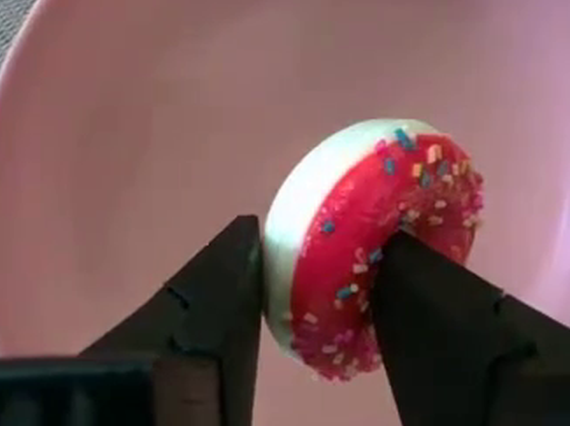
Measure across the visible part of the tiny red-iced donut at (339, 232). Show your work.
Real span ~ 4.4 cm
Edge pixels: (279, 337), (443, 134)
Span in pixels = sqrt((443 - 279)**2 + (337 - 134)**2) = 261 px
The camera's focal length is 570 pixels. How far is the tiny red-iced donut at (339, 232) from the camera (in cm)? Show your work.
Depth = focal length * real span / span in pixels = 570 * 4.4 / 261 = 9.6 cm
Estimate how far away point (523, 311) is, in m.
0.07
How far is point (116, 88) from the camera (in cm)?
16.2
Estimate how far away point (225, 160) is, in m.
0.18
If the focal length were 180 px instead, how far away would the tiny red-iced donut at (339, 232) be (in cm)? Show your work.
Depth = focal length * real span / span in pixels = 180 * 4.4 / 261 = 3.0 cm
